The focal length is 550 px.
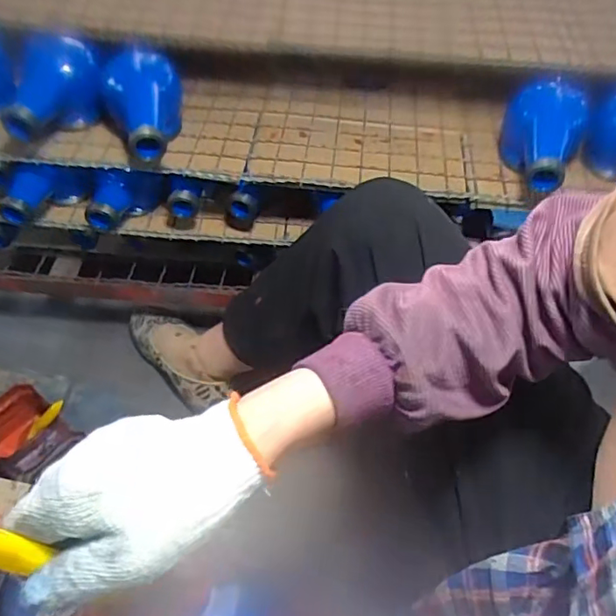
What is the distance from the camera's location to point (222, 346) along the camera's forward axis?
70.4 cm

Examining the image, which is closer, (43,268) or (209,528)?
(209,528)

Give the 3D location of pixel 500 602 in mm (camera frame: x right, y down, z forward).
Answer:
(127, 193, 359)

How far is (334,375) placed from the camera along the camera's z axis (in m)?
0.299

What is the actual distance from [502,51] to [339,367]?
0.528 m

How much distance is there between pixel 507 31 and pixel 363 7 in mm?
177

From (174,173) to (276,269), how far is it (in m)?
0.184

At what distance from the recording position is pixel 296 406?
28.8 cm

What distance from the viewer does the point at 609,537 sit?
0.806 feet

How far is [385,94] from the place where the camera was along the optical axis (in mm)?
760

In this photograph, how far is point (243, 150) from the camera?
0.673 meters

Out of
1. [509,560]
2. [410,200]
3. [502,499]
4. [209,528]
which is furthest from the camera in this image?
[410,200]

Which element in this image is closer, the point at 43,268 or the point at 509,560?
the point at 509,560

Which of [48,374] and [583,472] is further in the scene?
[48,374]

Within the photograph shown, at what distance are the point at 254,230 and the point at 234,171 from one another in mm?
98

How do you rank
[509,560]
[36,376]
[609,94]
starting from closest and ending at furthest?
[509,560]
[609,94]
[36,376]

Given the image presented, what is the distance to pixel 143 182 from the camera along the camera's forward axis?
66.9 cm

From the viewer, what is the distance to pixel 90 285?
0.769 meters

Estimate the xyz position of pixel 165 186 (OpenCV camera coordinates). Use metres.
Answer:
(-0.174, -0.148, 0.668)

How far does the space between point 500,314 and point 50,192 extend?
2.065 feet

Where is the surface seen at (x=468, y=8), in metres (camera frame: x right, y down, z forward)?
(0.203, -0.378, 0.689)

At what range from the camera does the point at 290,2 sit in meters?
0.646

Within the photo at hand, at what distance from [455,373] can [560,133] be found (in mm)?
422
